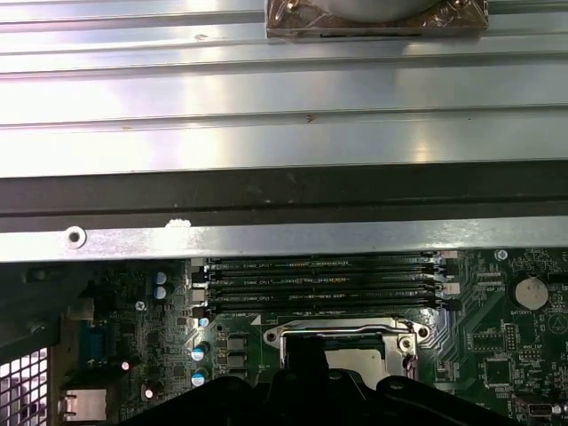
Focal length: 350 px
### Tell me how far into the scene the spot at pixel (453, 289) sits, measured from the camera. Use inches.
8.0 in.

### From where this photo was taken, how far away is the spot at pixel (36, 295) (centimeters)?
14.3 cm.

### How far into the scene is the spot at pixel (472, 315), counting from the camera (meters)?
0.218 m.

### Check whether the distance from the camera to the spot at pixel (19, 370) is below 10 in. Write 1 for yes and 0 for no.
1

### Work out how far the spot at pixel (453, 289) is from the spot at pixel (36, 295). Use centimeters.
20.9 cm.

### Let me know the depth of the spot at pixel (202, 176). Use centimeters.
7.5 cm.

